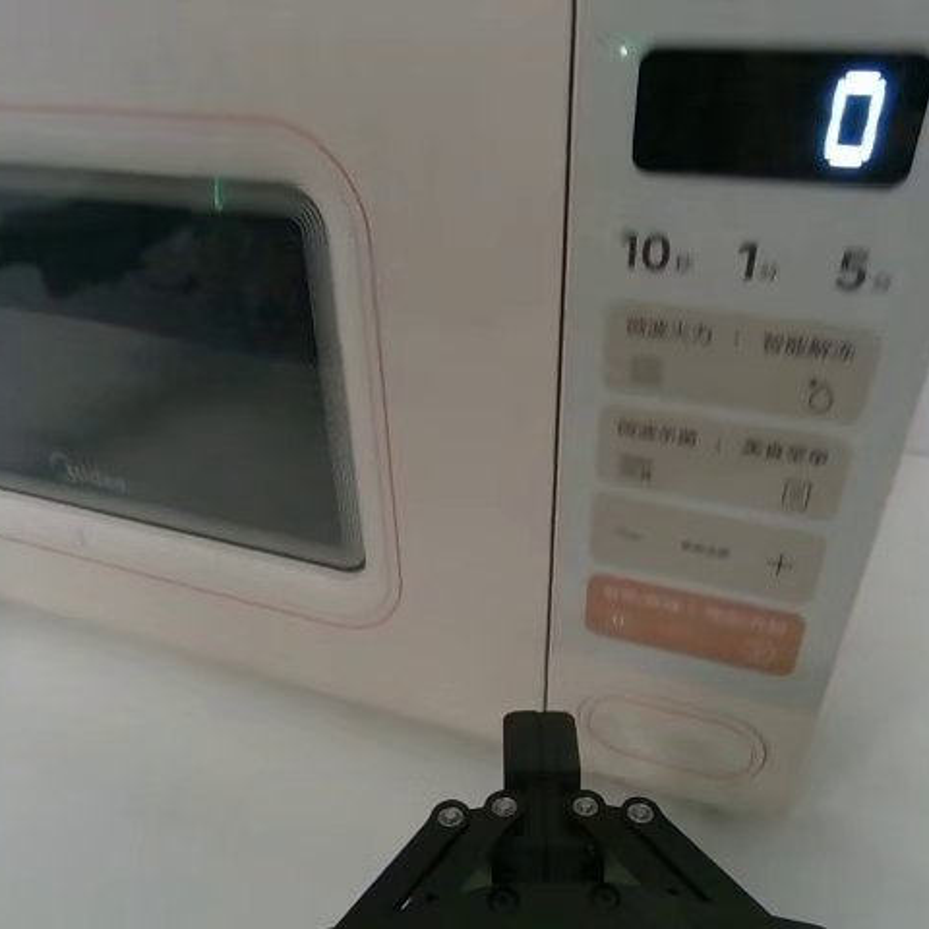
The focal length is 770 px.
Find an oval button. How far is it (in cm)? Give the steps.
Location: (701, 744)
Edge pixels: (582, 714), (765, 758)
Span in the image = sqrt((765 - 582)^2 + (758 - 714)^2) = 188 px
True span ≈ 5.7 cm
Distance = focal length * true span / span in the image = 770 * 5.7 / 188 = 23.3 cm
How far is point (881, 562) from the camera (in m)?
0.382
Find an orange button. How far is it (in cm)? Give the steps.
Location: (645, 614)
Edge pixels: (587, 602), (799, 648)
Span in the image = sqrt((799 - 587)^2 + (648 - 602)^2) = 217 px
True span ≈ 5.9 cm
Distance = focal length * true span / span in the image = 770 * 5.9 / 217 = 20.9 cm
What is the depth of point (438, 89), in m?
0.164
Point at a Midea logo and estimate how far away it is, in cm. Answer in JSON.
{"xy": [72, 473], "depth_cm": 28.2}
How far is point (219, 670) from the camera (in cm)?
31.9
